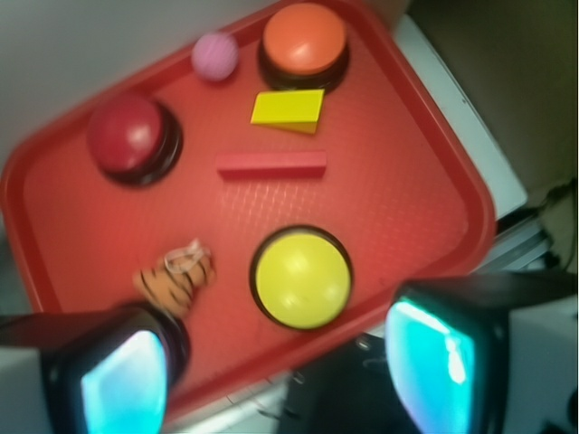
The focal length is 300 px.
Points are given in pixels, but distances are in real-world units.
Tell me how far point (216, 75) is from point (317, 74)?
0.311 ft

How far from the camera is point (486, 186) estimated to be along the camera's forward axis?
0.833 ft

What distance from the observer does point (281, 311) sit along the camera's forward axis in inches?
8.98

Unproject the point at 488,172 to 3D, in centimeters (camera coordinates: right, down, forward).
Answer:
(20.2, -4.7, 27.2)

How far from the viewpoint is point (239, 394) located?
9.95 inches

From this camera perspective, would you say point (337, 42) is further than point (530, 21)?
Yes

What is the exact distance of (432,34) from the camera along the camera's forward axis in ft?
0.923

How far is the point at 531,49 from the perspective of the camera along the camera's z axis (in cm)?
19.4

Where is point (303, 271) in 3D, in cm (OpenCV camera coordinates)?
(2.2, 3.8, 22.7)

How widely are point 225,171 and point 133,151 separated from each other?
85mm

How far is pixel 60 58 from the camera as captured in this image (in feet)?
0.794

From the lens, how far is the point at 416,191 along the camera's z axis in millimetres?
269

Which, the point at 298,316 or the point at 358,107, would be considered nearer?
the point at 298,316

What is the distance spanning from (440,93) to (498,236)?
0.487ft

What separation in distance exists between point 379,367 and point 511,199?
0.199 m

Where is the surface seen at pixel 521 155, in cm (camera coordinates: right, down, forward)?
(22.3, -5.9, 25.3)

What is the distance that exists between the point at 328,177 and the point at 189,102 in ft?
0.511

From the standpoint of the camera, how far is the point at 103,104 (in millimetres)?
266

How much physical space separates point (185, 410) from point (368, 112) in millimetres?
313

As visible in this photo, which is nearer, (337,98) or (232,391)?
(232,391)

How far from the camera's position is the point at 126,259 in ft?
0.899
